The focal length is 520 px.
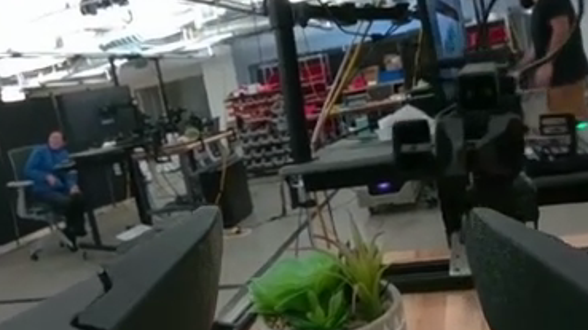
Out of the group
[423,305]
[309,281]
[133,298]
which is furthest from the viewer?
[423,305]

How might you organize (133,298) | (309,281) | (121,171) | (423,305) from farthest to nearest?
(121,171) > (423,305) > (309,281) > (133,298)

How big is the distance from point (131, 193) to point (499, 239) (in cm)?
493.5

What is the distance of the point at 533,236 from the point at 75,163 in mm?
4949

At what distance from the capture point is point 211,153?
4.891 m

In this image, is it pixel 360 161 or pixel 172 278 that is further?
pixel 360 161

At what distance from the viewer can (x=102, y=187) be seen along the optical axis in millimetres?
4735

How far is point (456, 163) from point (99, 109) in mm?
5048

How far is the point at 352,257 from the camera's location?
1.565 ft

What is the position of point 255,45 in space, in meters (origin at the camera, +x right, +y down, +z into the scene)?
(-0.400, -1.254, 5.359)

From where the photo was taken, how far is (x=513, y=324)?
8.8 cm

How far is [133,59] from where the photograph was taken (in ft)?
17.831

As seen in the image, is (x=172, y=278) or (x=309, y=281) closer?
(x=172, y=278)

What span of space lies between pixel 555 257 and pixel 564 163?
1.106m

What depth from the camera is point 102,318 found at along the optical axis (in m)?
0.062

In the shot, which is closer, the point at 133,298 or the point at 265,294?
the point at 133,298

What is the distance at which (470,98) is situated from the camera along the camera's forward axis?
52.5cm

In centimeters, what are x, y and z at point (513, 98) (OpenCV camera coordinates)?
(22.4, -6.8, 52.0)

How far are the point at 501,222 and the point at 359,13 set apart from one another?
135.3cm

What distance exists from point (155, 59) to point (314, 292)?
17.506 feet

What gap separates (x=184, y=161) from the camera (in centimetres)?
482.7

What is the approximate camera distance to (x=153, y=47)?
549.9 cm

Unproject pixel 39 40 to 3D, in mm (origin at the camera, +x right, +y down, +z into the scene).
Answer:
(-2685, -1311, 5372)
